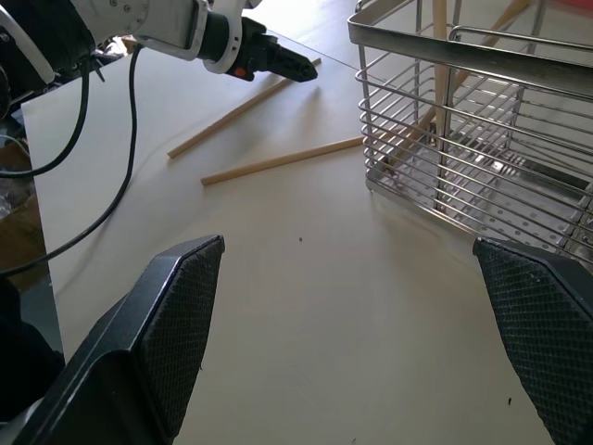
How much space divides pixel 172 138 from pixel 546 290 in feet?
1.411

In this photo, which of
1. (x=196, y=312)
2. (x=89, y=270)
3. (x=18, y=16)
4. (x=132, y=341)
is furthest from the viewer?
(x=89, y=270)

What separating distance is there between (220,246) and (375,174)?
0.228m

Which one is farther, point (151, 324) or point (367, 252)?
point (367, 252)

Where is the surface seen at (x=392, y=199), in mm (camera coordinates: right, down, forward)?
(82, -18, 298)

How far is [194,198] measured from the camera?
0.360m

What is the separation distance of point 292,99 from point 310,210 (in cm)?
18.5

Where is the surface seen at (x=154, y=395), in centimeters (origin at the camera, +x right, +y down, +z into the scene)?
(-2.3, 2.9, 6.1)

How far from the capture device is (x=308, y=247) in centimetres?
29.0

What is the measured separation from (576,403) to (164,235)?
32.1 cm

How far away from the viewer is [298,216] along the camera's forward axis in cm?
31.5

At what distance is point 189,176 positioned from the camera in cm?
38.4

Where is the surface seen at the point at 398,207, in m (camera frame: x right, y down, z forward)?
(0.086, -0.012, 0.297)

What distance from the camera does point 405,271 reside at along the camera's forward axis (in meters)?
0.256

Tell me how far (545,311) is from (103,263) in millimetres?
341

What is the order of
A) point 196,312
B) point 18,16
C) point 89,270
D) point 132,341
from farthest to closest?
point 89,270 → point 18,16 → point 196,312 → point 132,341

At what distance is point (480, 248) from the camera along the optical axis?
0.336ft

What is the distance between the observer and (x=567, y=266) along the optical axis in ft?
0.243

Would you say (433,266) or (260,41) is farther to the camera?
(260,41)

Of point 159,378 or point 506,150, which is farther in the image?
point 506,150

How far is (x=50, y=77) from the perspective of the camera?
271 mm

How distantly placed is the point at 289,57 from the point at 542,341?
41.3 centimetres

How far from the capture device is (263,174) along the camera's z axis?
36.1cm
